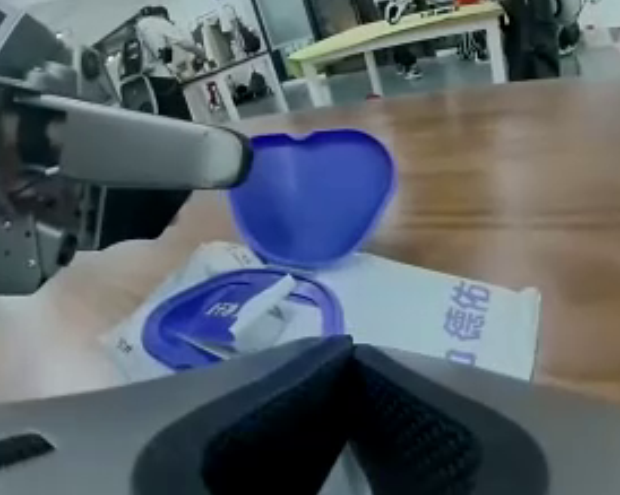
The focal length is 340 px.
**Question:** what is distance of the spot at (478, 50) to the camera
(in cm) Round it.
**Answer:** It's about 308 cm away.

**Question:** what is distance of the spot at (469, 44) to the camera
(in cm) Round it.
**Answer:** It's about 309 cm away.

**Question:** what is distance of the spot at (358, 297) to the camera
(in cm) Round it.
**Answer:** It's about 16 cm away.

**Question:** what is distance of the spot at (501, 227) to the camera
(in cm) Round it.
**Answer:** It's about 19 cm away.

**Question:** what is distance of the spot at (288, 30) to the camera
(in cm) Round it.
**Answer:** It's about 458 cm away.

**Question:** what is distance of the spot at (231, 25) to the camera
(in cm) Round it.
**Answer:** It's about 442 cm away.

